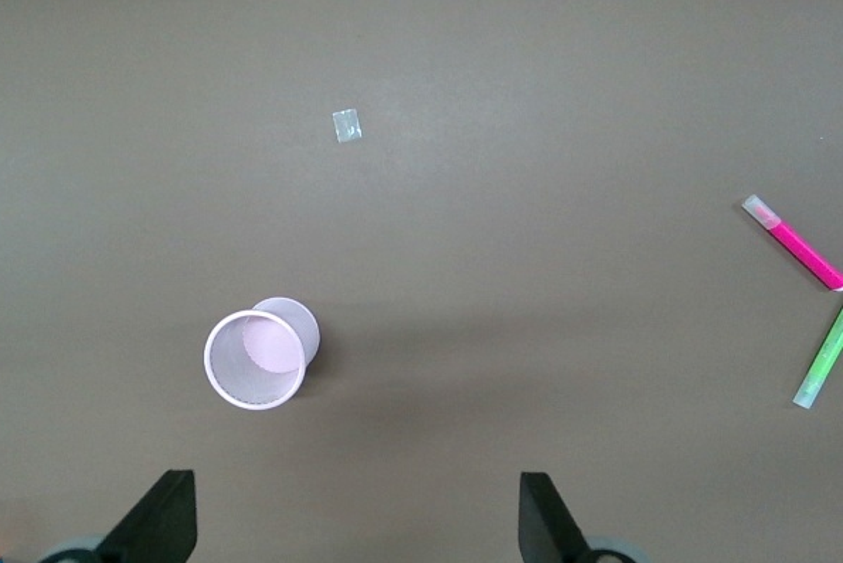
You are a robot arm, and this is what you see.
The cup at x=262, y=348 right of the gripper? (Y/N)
N
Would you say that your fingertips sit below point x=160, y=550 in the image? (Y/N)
N.
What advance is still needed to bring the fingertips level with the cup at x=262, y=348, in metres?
The cup at x=262, y=348 is 0.385 meters ahead.
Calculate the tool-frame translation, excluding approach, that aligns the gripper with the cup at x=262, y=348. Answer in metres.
It's 0.122 meters to the left and 0.043 meters down.
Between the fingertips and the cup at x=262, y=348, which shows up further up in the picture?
In the picture, the cup at x=262, y=348 appears further up.
